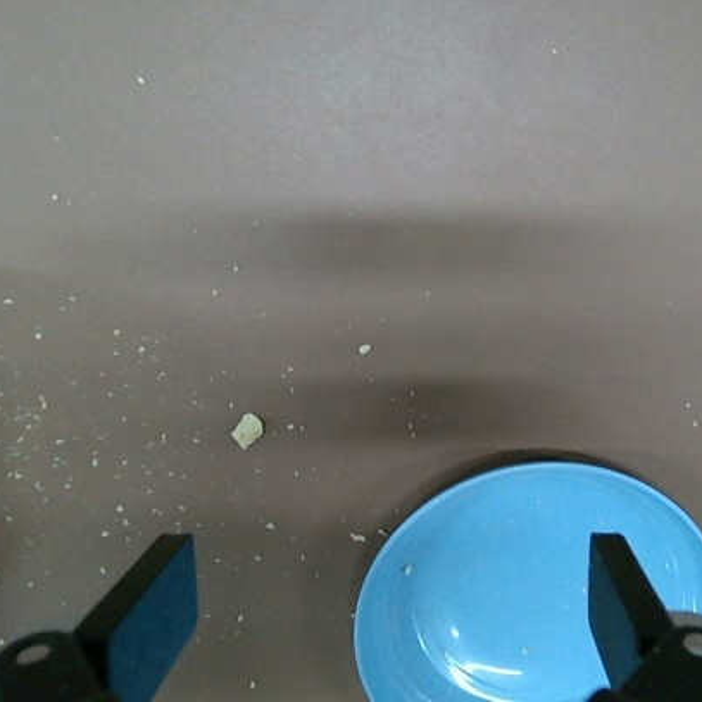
How far left or right, up or down, and forward or back must the fingertips move to reach the blue plate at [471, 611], in cm? Answer in a sentence. Answer: The hand-frame displacement from the fingertips to the blue plate is 2.9 centimeters right, 13.0 centimeters down and 19.3 centimeters forward.
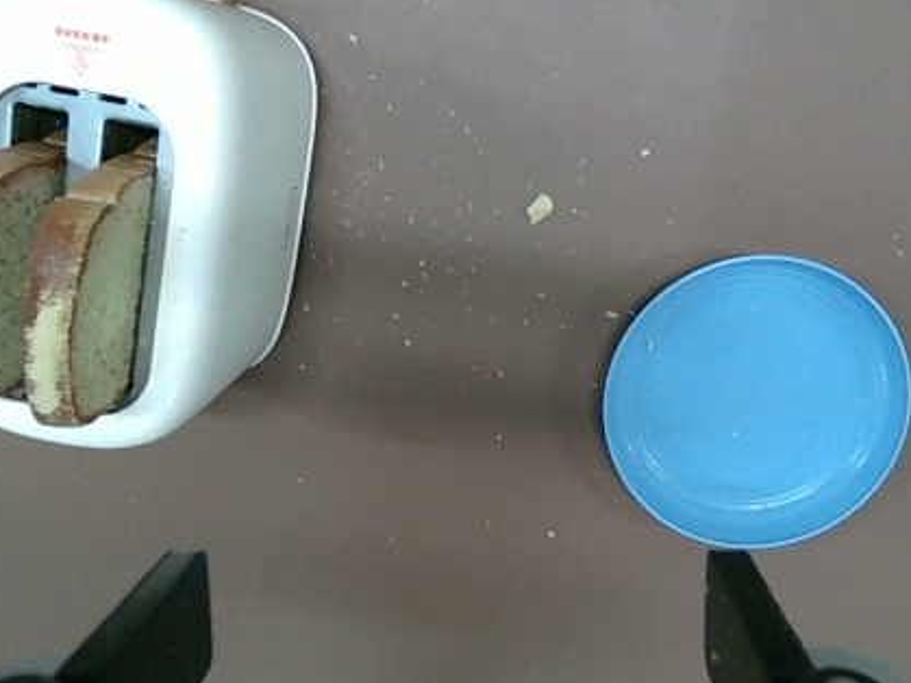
How far left or right, up or down, and forward or back must the fingertips move to reach the toaster, in cm? Answer in a sentence. Answer: The hand-frame displacement from the fingertips to the toaster is 16.1 centimeters left, 12.7 centimeters up and 21.3 centimeters forward.
